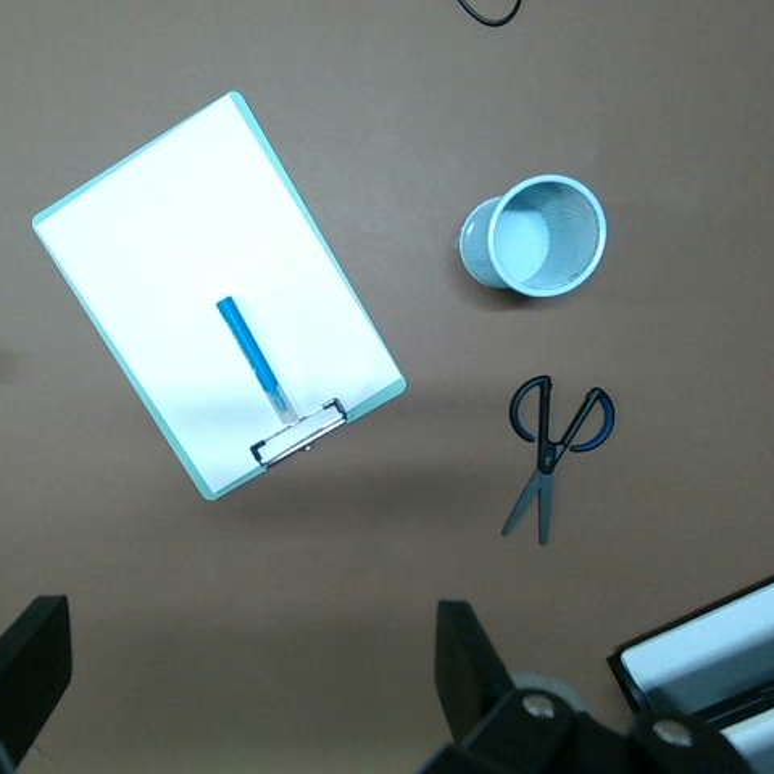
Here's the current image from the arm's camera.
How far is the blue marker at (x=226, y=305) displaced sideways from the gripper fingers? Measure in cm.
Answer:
left 5.2
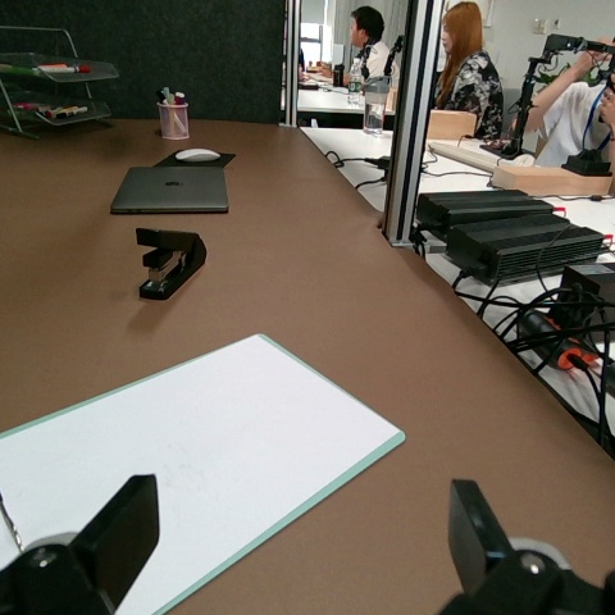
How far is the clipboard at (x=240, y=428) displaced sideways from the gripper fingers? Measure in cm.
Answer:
left 7.5
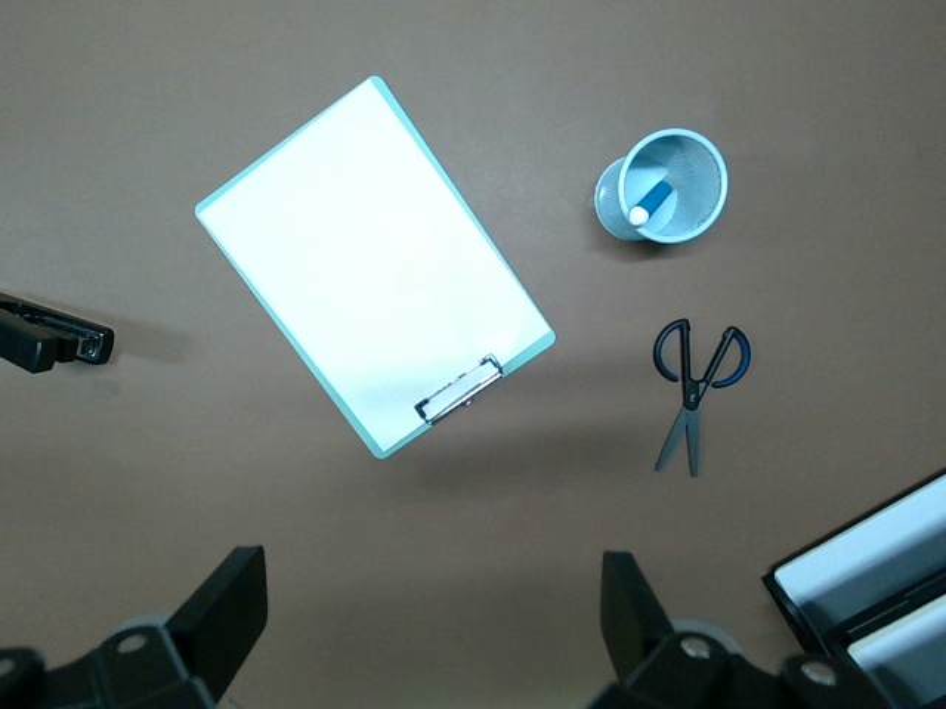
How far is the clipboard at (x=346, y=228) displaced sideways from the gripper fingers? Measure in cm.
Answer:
left 11.1
